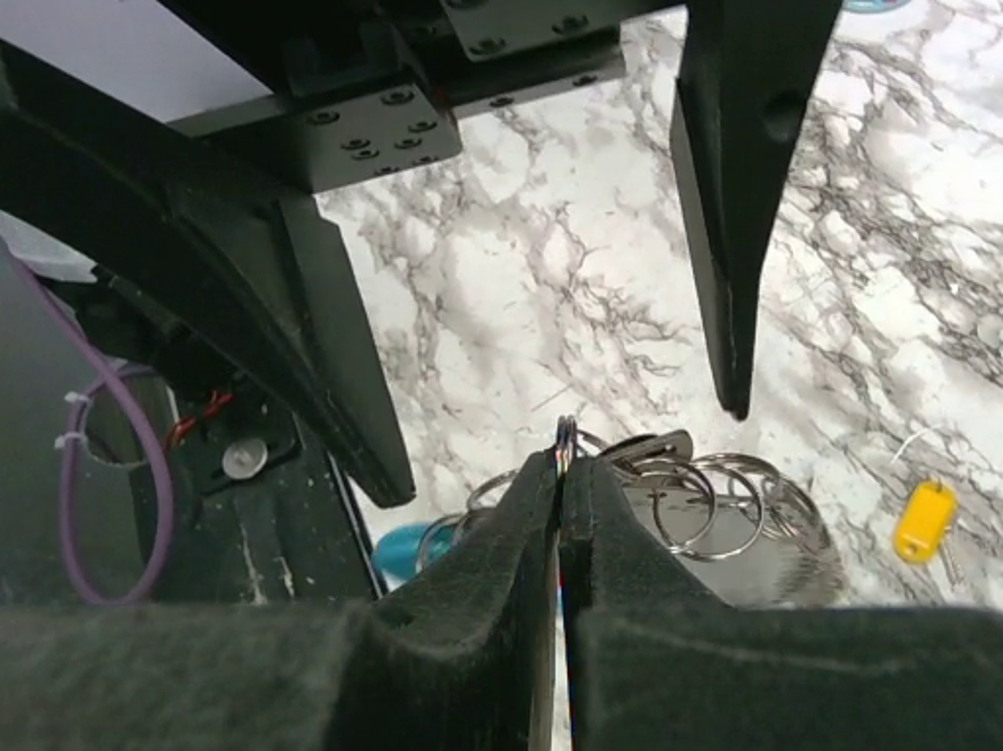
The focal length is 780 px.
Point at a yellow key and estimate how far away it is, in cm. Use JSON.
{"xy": [923, 520], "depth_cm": 41.6}
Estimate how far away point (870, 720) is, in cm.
3.1
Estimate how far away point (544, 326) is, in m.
0.527
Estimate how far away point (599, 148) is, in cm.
60.7
